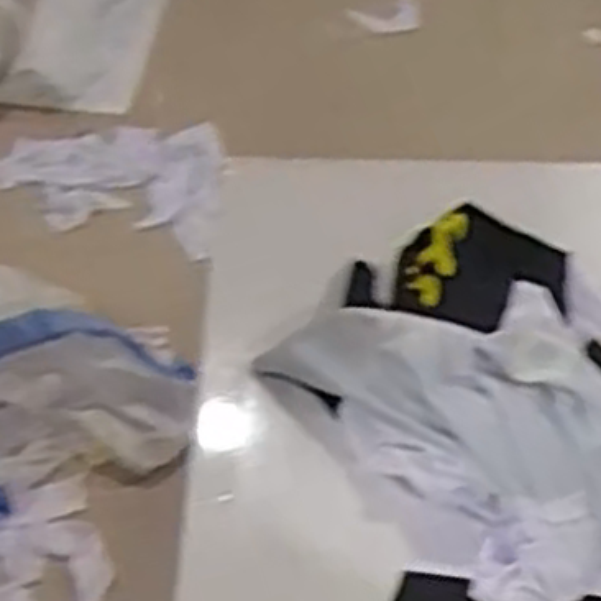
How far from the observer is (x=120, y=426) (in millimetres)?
1953

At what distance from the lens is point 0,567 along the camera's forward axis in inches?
72.96

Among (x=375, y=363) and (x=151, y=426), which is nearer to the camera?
(x=375, y=363)

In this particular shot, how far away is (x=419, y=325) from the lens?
3.026 ft

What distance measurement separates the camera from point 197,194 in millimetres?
2426

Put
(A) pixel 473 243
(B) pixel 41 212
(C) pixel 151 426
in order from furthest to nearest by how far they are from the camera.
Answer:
(B) pixel 41 212 > (C) pixel 151 426 > (A) pixel 473 243

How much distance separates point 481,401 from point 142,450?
1140 mm

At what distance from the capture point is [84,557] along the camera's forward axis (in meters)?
1.80

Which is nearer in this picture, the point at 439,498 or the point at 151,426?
the point at 439,498

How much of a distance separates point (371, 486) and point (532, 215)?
1.389 ft

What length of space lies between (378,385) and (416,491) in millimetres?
88

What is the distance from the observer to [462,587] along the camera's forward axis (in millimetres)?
802

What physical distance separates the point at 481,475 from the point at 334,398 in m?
0.13

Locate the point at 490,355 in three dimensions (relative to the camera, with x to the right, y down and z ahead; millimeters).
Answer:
(138, 40, 885)

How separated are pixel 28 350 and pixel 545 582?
1330 millimetres

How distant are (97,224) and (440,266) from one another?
1.56 m

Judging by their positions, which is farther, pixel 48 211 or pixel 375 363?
pixel 48 211

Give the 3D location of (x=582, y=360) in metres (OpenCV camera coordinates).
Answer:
(0.201, 0.043, 0.864)

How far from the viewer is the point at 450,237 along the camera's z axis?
0.98m

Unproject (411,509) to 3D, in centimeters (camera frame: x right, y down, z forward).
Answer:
(7.6, 14.3, 83.4)

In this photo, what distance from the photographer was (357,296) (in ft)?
3.12

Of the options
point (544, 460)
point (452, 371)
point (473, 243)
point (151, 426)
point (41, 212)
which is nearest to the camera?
point (544, 460)

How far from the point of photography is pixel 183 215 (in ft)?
7.97
